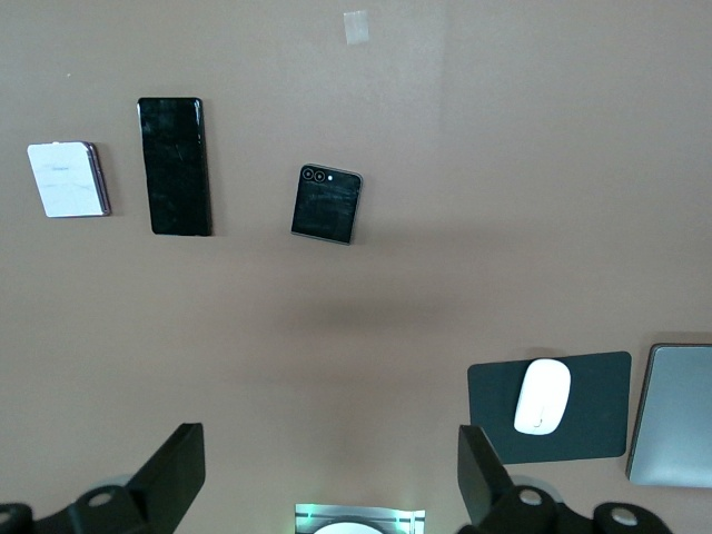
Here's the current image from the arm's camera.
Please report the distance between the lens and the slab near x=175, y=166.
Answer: Around 50.5 centimeters
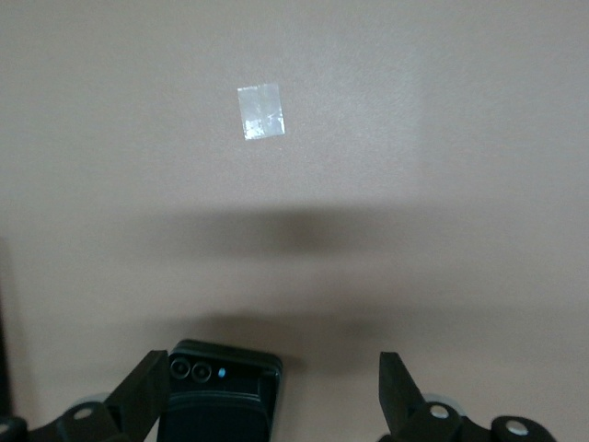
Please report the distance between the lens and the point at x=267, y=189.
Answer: Around 21.7 centimeters
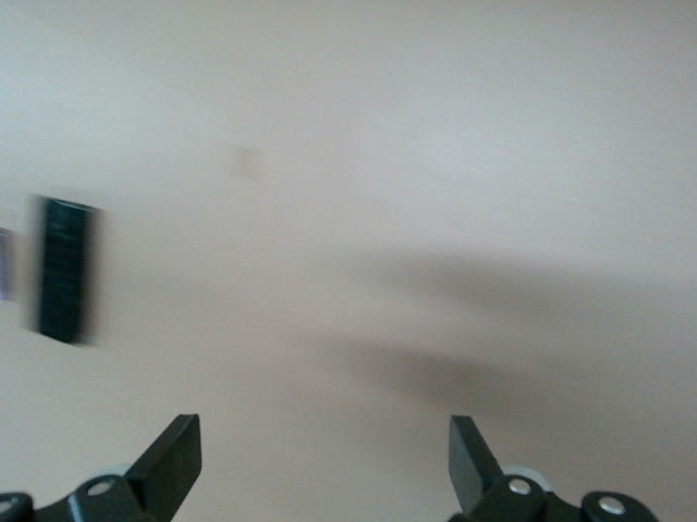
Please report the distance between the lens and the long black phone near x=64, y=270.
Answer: Around 46.6 centimeters
